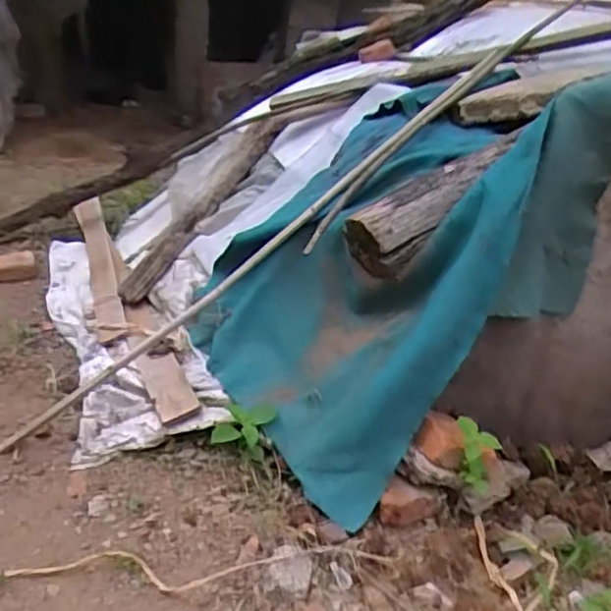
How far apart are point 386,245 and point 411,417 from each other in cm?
31.1

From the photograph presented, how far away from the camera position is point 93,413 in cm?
136.1

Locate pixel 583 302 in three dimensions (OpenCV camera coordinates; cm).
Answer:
(52.3, -0.6, 120.3)

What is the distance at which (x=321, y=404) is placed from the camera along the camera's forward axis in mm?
1215

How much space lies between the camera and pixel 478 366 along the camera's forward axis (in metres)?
1.23

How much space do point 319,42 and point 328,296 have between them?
1.65 meters

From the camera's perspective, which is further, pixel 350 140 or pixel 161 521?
pixel 350 140

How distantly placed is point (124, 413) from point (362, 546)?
564 millimetres

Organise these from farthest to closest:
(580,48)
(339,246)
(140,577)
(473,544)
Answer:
(580,48), (339,246), (473,544), (140,577)

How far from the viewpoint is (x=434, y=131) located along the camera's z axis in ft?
4.71

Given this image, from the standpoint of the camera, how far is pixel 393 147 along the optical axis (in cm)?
144.3

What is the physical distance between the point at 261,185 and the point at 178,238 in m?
0.26

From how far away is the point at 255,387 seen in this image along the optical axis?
1324 millimetres

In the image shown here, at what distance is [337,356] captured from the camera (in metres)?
1.28

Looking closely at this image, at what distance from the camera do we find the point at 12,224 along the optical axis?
7.133 feet

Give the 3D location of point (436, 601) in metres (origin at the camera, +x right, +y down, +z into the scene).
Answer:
(0.205, 0.463, 1.002)

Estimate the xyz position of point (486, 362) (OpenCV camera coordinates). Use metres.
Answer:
(0.347, 0.110, 1.228)

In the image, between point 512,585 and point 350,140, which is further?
point 350,140

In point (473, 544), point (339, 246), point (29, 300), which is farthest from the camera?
point (29, 300)

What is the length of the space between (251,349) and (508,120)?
740 millimetres

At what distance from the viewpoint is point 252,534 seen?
106.5cm

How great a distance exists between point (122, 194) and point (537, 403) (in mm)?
1800

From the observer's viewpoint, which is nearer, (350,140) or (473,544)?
(473,544)
